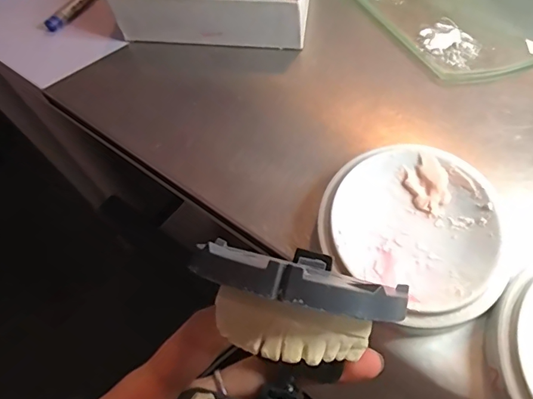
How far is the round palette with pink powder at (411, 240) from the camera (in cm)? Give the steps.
Edge pixels: (317, 236), (509, 236)
Real size: about 9.5 cm
Size in pixels = 509 - 317 = 192 px
Focal length: about 440 px
Distance = focal length * real size / size in pixels = 440 * 9.5 / 192 = 21.8 cm
